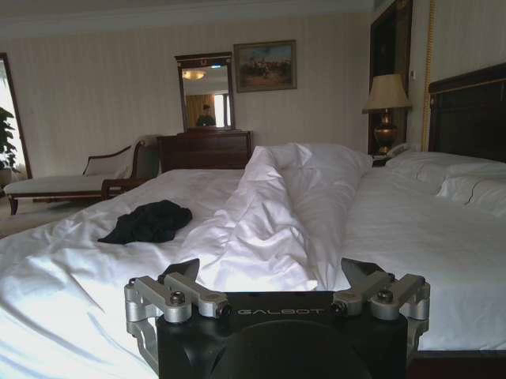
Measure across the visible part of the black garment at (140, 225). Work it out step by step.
Real size: about 27.5 cm
Edge pixels: (111, 232), (191, 215)
Size in pixels = sqrt((191 - 111)^2 + (232 - 215)^2) = 82 px
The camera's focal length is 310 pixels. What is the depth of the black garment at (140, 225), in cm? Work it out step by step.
Distance from the camera = focal length * real size / size in pixels = 310 * 27.5 / 82 = 104.0 cm
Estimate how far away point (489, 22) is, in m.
1.817
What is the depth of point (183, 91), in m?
4.115
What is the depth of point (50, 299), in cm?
74.4
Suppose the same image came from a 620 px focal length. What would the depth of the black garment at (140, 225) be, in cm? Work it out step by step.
Distance from the camera = focal length * real size / size in pixels = 620 * 27.5 / 82 = 207.9 cm
